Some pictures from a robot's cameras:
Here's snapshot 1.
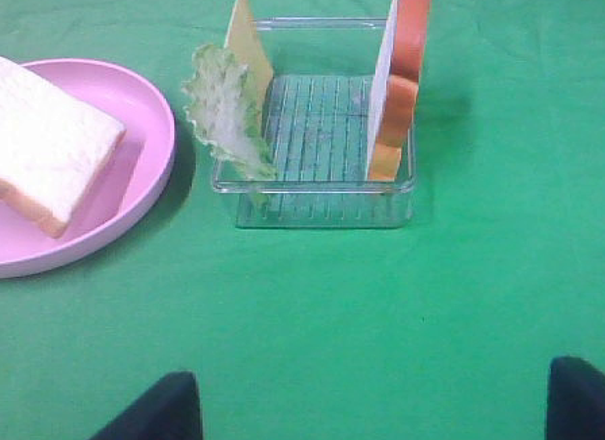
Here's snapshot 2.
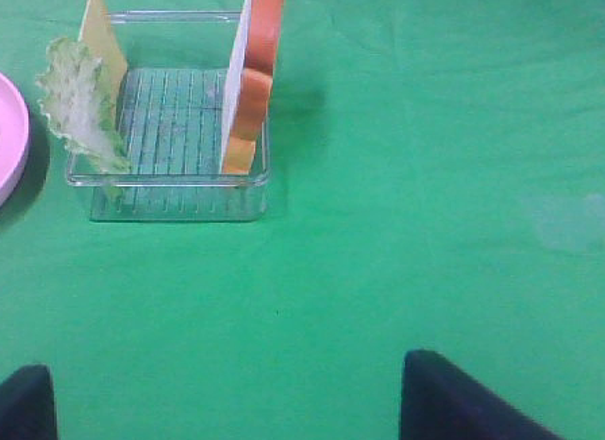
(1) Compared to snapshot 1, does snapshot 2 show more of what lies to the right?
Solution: yes
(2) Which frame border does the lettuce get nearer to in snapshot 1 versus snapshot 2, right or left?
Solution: right
